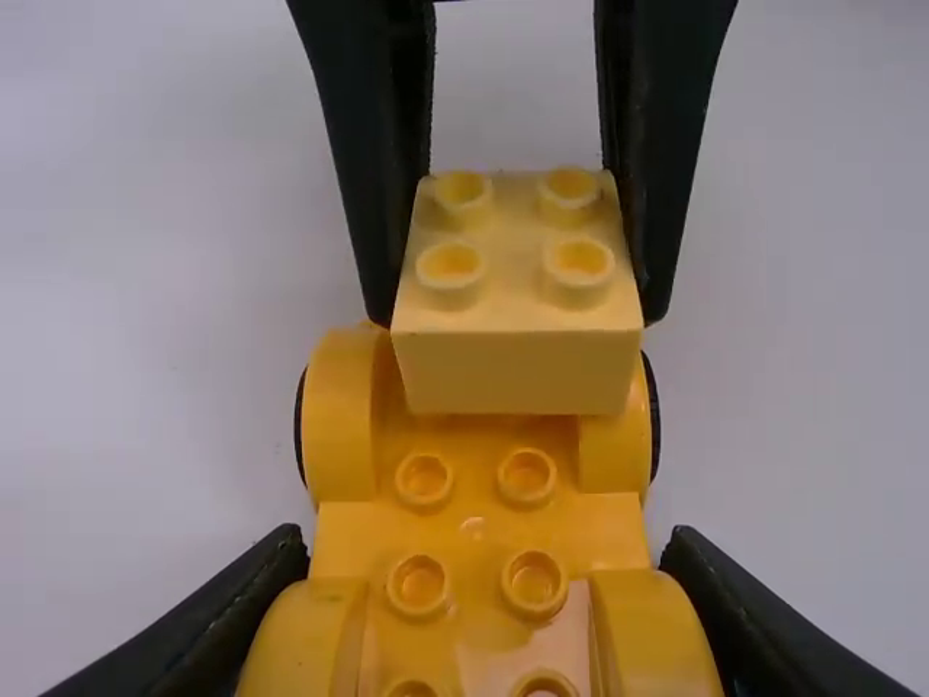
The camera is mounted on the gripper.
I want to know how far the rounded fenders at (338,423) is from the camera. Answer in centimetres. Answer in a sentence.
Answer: Measured from the camera, the rounded fenders at (338,423) is 9.0 cm away.
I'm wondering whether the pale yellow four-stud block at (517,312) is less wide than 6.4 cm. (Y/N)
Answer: Y.
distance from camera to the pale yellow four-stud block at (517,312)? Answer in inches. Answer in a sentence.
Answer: Measured from the camera, the pale yellow four-stud block at (517,312) is 3.0 in away.
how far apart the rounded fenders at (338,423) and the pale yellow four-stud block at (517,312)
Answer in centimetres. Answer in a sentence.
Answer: In the real scene, the rounded fenders at (338,423) and the pale yellow four-stud block at (517,312) are separated by 3.5 cm, point to point.
